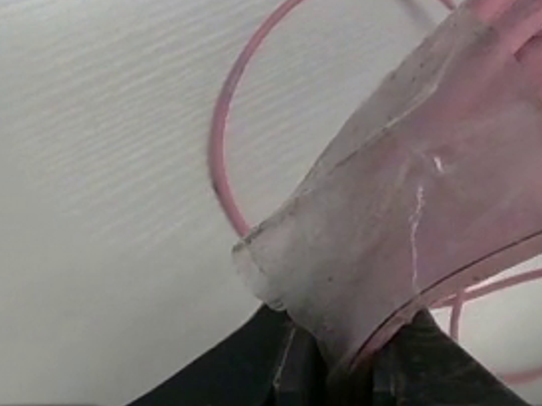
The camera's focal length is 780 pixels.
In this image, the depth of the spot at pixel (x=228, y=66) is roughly 34.3 cm.
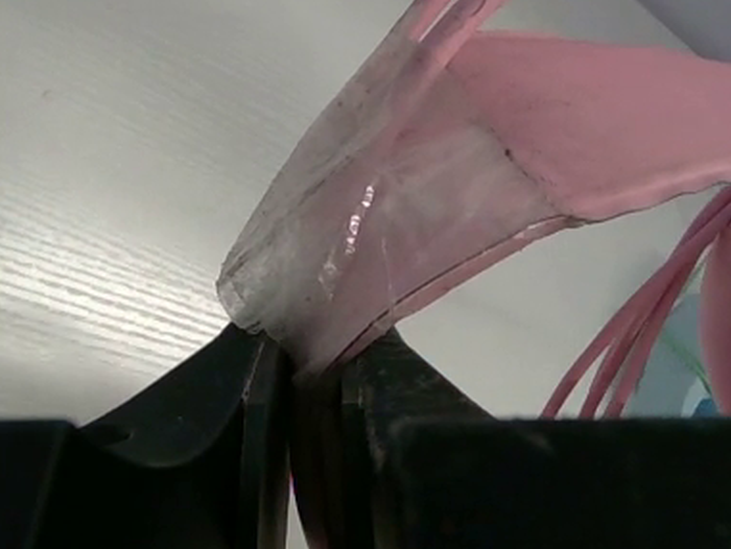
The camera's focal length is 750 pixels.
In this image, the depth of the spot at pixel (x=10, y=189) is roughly 29.5 cm.
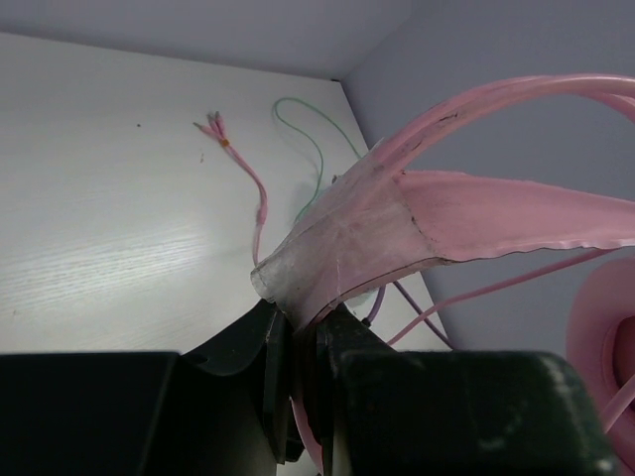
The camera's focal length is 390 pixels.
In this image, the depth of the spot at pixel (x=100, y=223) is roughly 48.9 cm.
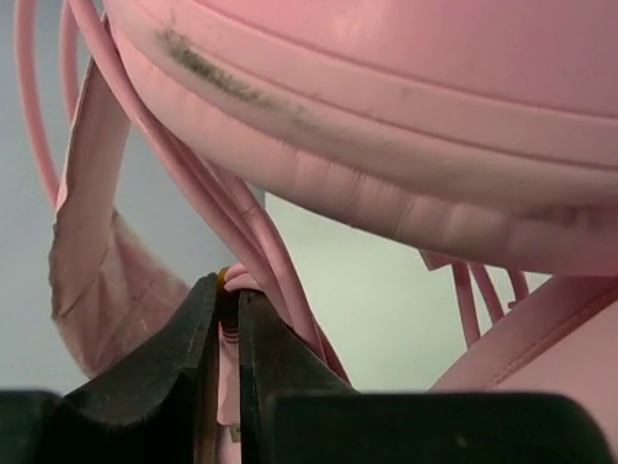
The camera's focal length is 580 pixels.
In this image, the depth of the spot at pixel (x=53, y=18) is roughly 65.1 cm.
